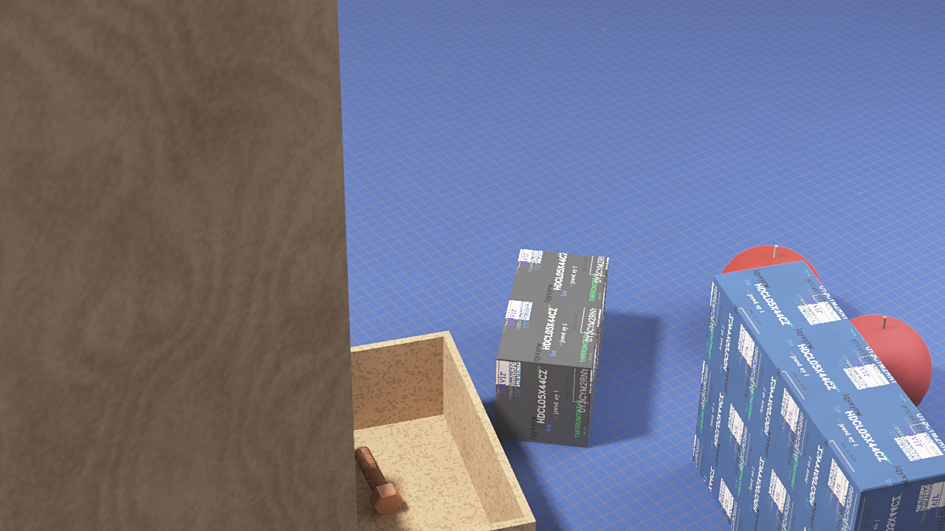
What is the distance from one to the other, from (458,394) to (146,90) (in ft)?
2.518

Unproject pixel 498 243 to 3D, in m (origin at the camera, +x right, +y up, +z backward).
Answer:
(0.022, 0.018, -1.446)

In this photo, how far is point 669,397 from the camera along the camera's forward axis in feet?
4.216

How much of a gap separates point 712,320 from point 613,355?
18.7 cm

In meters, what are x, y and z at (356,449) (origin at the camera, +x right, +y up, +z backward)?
(-0.081, -0.129, -1.210)

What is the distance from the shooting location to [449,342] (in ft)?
3.985

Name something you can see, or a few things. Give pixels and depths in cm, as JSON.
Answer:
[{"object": "box", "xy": [551, 348], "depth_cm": 121.2}]

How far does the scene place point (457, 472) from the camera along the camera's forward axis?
1.212 metres

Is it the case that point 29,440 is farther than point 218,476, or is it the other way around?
point 218,476

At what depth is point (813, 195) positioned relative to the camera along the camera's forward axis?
1.512 metres

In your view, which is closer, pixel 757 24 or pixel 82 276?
pixel 82 276

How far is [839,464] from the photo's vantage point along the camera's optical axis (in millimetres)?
988

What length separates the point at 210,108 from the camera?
0.472 meters

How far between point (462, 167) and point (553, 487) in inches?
16.54

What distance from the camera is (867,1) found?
181.6 cm

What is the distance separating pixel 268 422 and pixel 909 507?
0.544m

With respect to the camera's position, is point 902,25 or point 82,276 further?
point 902,25

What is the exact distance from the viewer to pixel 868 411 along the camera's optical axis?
3.351ft
